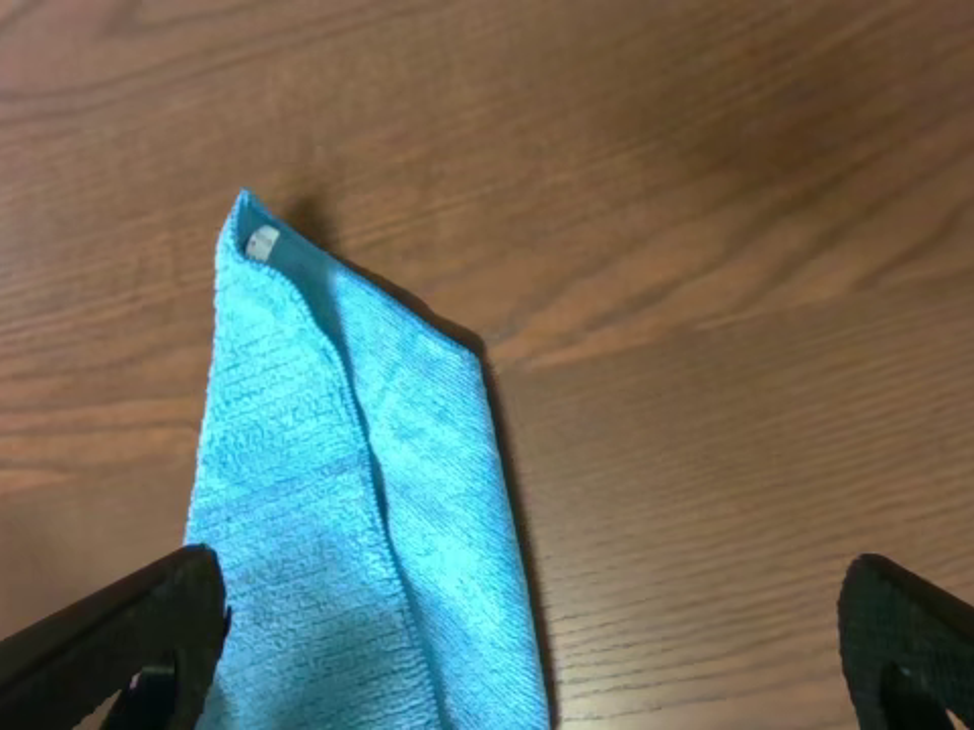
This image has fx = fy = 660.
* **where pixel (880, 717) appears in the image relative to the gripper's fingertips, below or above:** below
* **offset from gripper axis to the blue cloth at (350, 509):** left by 3.1 inches; down by 4.4 inches
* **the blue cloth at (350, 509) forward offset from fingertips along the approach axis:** 6.6 inches
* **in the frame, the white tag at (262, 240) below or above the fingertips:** above
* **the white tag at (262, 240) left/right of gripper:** left
